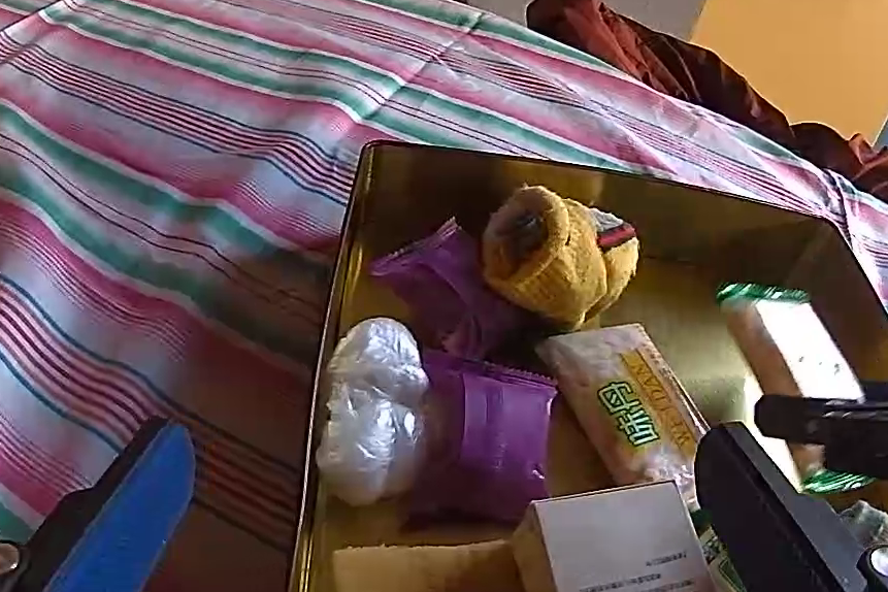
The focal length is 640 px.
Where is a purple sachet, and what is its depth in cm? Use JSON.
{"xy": [432, 276], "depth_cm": 27.0}
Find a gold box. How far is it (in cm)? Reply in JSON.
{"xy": [701, 239], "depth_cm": 34.0}
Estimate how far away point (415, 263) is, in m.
0.275
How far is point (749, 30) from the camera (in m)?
0.893
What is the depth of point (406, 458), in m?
0.206
